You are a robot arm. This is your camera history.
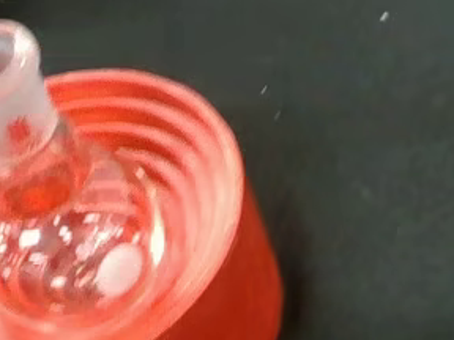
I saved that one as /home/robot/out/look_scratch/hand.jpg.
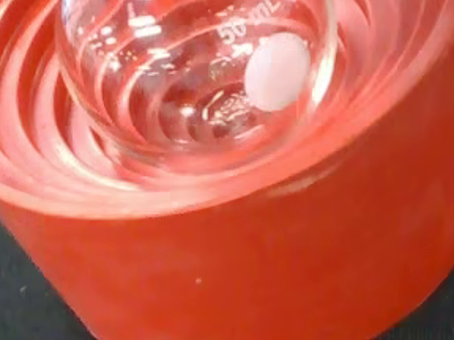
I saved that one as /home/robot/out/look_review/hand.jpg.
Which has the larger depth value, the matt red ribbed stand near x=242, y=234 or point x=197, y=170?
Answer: point x=197, y=170
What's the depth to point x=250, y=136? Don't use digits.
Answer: sixteen centimetres
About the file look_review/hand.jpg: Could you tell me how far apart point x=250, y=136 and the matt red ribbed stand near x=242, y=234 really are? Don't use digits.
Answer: two centimetres
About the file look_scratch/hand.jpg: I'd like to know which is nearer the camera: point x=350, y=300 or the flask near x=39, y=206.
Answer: the flask near x=39, y=206
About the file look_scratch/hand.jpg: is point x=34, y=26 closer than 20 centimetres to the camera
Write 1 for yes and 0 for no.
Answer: 0
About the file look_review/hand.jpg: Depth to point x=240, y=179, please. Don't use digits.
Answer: thirteen centimetres
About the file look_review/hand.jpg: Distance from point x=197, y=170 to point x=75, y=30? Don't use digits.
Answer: three centimetres
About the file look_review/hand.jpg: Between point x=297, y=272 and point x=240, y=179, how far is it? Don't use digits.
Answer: two centimetres
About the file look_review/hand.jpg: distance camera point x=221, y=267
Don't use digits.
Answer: fourteen centimetres
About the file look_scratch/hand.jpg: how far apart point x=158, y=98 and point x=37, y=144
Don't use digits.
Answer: five centimetres
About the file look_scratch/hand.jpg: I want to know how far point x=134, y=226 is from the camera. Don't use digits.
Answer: twenty-two centimetres
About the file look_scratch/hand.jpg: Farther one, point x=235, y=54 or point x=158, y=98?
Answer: point x=235, y=54
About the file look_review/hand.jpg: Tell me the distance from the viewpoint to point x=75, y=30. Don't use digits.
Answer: sixteen centimetres
